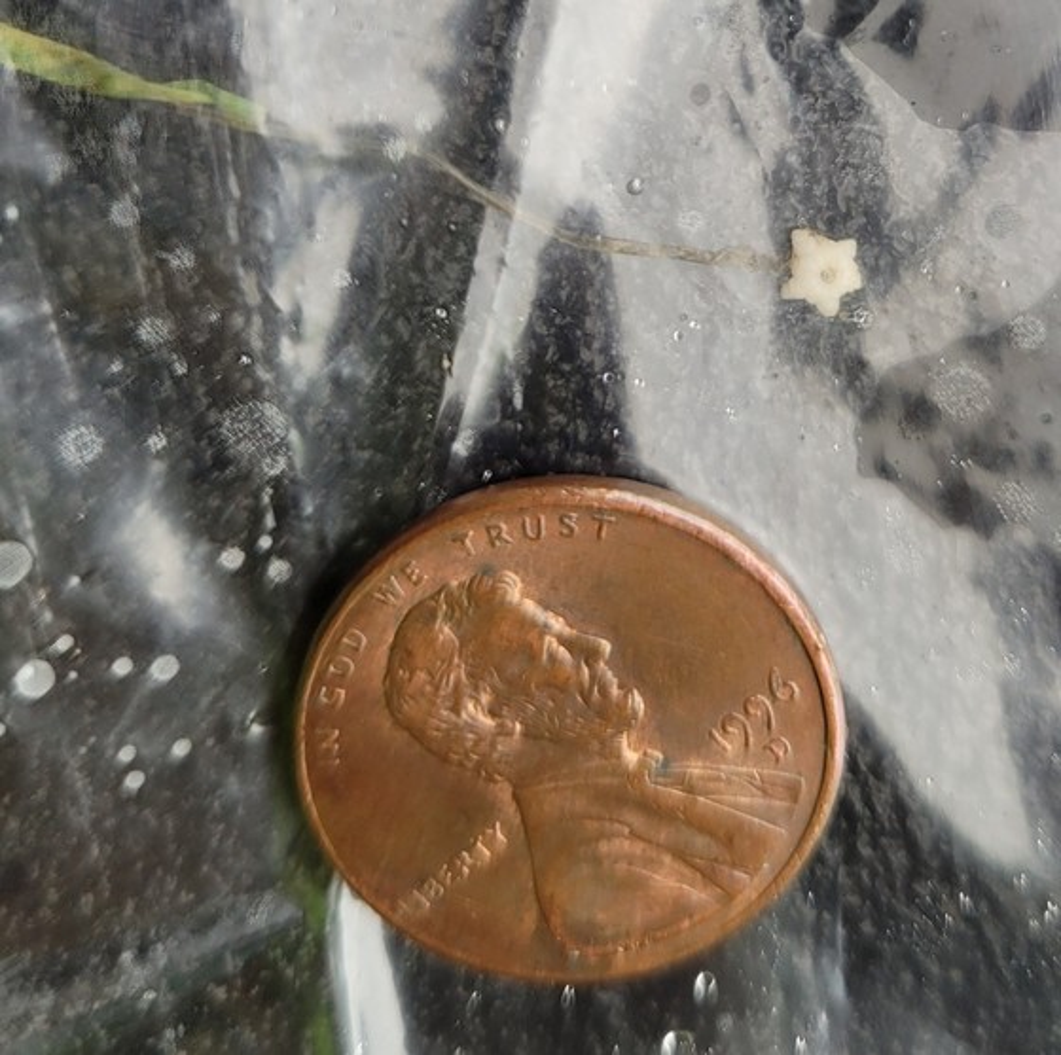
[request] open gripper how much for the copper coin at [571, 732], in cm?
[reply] 1.9
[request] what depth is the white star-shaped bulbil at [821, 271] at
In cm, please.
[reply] 6.5
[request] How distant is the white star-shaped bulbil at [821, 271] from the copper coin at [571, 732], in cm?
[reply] 1.8
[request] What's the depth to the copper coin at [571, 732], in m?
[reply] 0.066
